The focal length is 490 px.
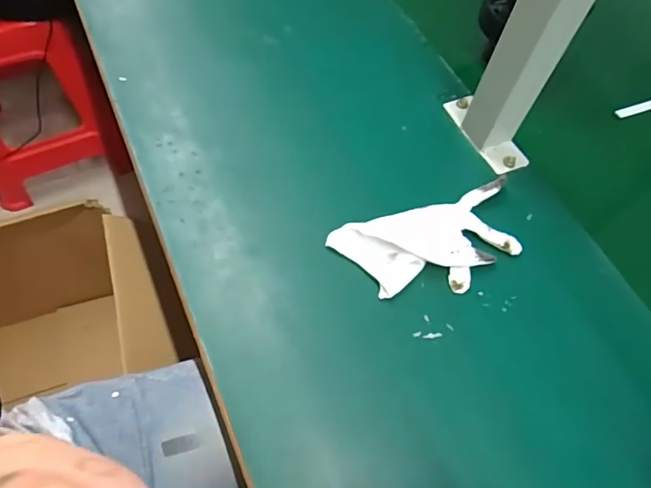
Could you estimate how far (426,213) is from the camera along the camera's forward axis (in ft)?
1.36

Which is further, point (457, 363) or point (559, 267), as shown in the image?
point (559, 267)

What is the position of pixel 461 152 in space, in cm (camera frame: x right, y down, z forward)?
(13.4, -9.0, 47.6)

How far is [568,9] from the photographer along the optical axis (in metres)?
0.35

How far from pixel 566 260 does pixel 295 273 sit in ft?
0.78

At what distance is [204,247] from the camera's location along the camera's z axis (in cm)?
40.7

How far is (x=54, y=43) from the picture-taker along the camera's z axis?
986 mm

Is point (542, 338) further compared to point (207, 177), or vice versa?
point (207, 177)

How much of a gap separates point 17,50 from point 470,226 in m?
0.96

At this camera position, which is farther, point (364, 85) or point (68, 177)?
point (68, 177)

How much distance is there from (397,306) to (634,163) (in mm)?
655

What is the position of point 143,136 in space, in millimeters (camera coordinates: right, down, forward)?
(-174, -102, 463)

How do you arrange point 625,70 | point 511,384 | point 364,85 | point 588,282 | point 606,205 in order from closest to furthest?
1. point 511,384
2. point 588,282
3. point 364,85
4. point 625,70
5. point 606,205

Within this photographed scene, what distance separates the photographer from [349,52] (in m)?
0.54

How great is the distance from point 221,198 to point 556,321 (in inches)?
11.91

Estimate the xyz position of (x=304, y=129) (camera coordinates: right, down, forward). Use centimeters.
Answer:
(-2.1, -11.3, 47.7)

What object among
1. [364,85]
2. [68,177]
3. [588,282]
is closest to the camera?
[588,282]

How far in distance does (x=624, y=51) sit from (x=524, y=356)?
585 millimetres

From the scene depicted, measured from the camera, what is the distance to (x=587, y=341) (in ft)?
1.26

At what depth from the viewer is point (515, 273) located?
1.355 feet

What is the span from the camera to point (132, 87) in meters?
0.50

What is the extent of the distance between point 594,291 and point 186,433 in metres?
0.36

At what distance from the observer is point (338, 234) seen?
1.338ft
